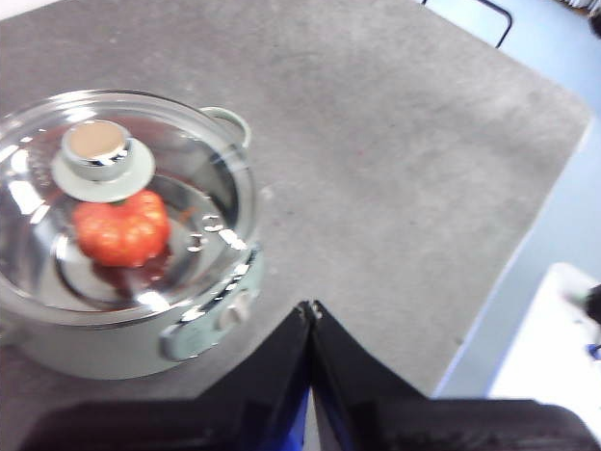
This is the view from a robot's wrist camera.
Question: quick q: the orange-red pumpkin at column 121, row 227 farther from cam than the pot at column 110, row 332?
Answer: yes

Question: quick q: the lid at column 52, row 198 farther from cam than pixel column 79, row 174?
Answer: yes

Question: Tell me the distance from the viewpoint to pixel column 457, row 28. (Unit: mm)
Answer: 877 millimetres

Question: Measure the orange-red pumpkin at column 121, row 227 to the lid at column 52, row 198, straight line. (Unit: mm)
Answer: 99 millimetres

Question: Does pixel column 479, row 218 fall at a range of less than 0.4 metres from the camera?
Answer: no

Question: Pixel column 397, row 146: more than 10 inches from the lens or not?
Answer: yes

